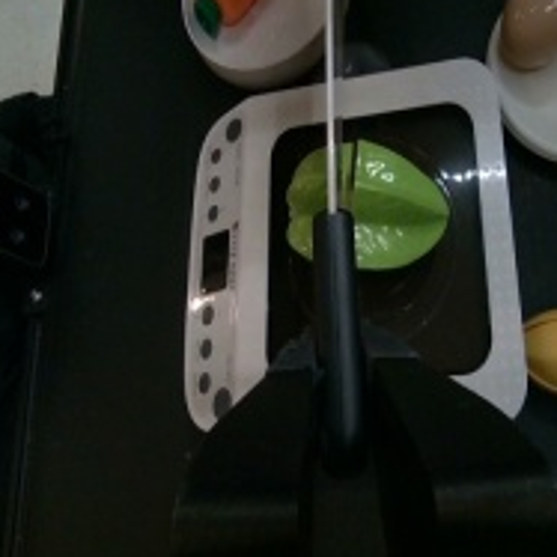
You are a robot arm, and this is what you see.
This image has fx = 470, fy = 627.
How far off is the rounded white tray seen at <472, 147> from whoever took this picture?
25.0 cm
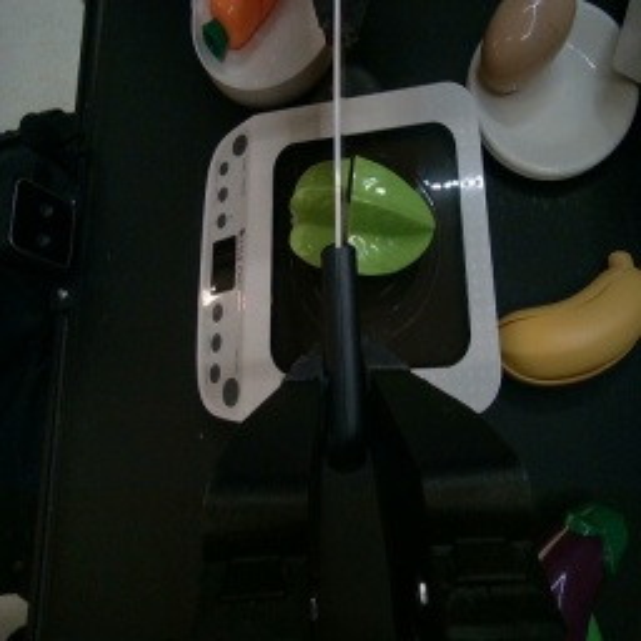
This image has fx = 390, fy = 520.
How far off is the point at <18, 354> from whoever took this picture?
37.2 cm
